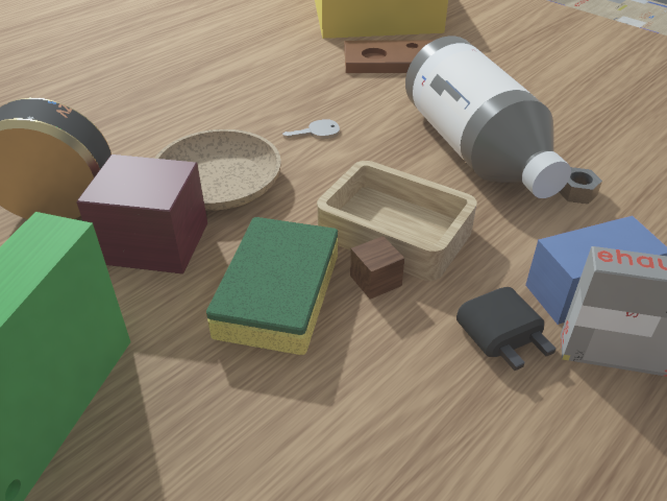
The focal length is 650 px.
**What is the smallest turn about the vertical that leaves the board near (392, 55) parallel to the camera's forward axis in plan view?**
About 89°

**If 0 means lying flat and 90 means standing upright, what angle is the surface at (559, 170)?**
About 90°

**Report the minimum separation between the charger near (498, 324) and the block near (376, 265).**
About 4.3 cm

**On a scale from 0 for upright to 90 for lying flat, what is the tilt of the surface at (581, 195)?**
About 0°

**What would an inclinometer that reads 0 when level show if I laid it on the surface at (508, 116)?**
About 41°

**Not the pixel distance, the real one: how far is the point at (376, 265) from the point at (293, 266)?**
About 5.1 cm

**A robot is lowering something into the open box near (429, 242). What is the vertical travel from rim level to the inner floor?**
About 2.0 cm

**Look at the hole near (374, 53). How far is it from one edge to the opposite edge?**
About 2.5 cm

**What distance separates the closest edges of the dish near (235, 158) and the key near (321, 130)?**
About 3.1 cm

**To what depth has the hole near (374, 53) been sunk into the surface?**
About 0.6 cm

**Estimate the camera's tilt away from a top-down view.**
About 48°

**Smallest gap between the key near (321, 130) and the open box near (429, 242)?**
About 7.5 cm

